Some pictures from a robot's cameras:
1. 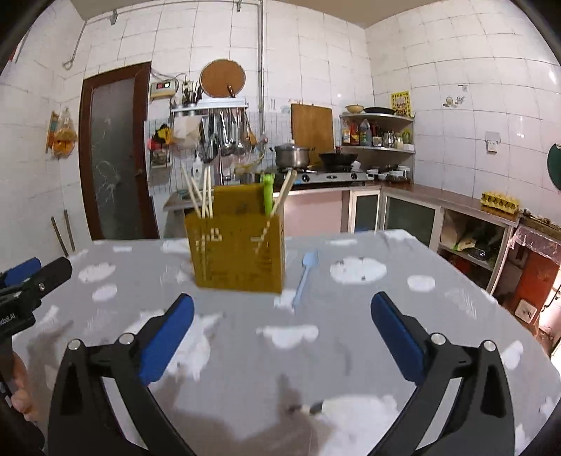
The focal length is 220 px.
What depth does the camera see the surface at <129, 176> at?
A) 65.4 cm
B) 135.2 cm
B
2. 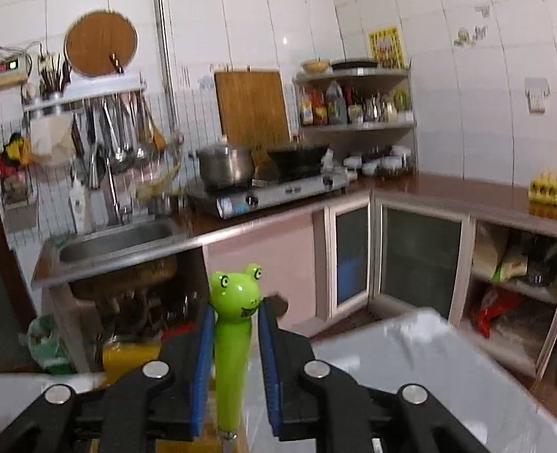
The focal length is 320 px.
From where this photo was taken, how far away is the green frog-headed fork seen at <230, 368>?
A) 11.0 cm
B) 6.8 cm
A
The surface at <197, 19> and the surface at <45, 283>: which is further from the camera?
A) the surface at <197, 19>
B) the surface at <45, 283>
A
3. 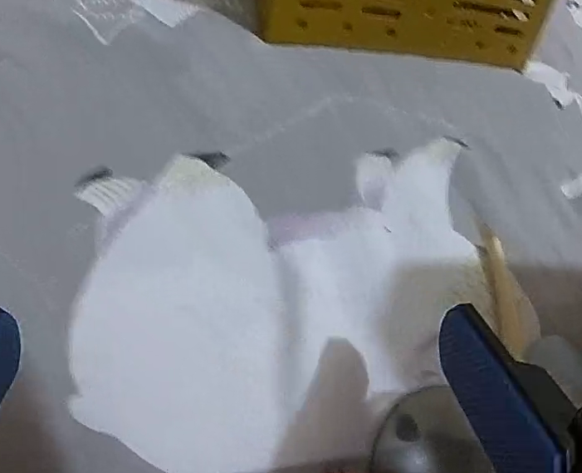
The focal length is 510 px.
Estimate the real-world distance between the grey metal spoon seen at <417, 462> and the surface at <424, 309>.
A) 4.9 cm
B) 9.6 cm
A
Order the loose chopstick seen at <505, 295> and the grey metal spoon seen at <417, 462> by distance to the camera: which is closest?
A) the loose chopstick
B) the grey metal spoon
B
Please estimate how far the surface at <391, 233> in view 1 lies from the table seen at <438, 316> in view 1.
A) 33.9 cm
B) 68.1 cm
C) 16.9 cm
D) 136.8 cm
A
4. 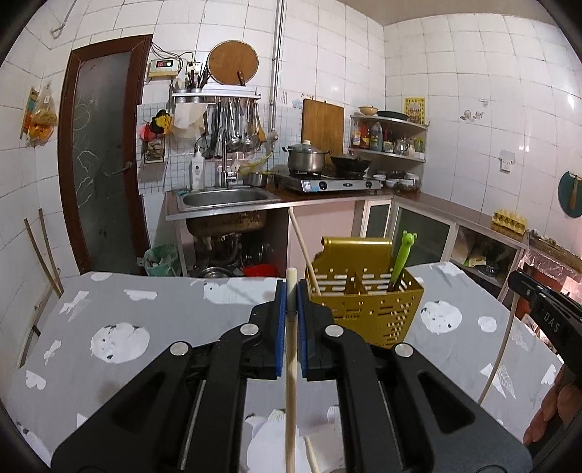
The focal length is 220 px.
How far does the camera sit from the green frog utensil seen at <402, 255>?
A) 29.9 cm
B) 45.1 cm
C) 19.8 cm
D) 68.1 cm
A
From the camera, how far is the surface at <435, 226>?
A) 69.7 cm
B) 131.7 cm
B
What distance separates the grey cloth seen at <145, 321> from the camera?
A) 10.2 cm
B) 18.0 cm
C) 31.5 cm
C
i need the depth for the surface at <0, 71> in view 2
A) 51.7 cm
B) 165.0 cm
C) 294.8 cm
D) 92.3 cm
D
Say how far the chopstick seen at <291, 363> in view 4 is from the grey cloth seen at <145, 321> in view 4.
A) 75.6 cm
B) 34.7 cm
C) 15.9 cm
B
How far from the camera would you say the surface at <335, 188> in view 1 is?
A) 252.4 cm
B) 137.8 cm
B
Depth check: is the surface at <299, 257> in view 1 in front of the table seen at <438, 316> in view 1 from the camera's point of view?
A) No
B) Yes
A
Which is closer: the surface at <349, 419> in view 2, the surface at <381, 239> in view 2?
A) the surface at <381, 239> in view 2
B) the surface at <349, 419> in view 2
B
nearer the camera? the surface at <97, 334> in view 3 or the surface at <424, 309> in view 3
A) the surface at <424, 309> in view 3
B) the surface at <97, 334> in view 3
B
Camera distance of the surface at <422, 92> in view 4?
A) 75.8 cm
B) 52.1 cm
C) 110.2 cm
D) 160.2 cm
D
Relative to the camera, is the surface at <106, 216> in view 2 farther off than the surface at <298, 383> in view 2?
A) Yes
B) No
A
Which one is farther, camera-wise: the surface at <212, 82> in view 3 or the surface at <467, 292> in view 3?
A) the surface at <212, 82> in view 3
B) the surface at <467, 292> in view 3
A
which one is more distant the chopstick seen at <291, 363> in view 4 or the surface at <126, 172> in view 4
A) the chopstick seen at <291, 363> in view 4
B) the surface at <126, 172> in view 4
B
